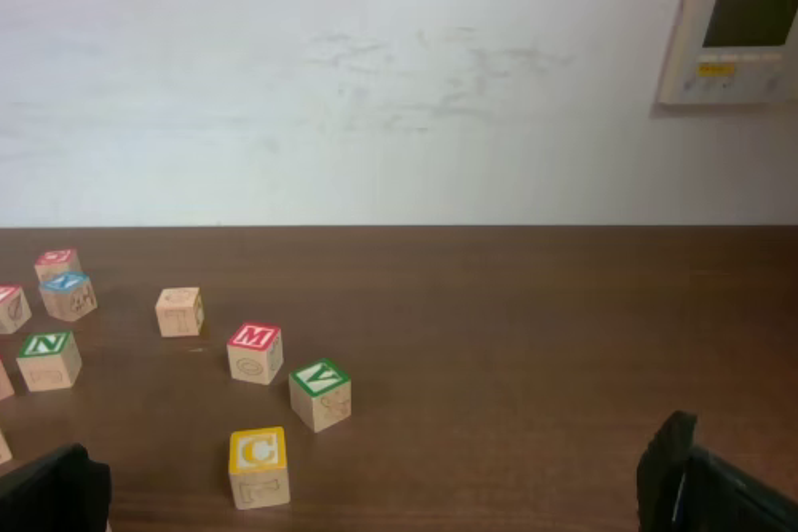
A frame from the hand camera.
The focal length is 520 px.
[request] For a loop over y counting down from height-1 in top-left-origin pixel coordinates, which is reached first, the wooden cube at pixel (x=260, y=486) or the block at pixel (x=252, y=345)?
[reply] the wooden cube
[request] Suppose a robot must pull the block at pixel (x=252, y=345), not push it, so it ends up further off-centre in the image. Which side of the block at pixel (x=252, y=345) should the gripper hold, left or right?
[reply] left
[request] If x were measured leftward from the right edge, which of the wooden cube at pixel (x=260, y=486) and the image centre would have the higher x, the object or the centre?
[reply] the object
